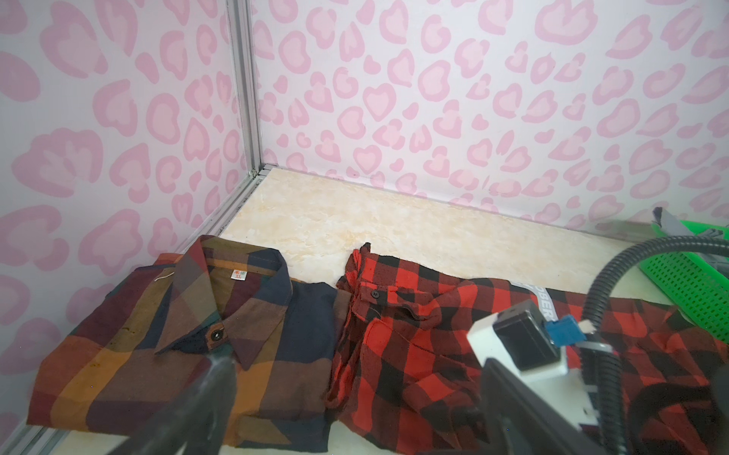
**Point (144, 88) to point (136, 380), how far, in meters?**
0.352 m.

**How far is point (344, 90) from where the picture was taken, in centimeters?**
56.8 cm.

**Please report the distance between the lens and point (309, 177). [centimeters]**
64.9 cm.

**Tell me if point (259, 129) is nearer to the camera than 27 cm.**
No.

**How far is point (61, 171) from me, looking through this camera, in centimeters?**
28.1 cm.

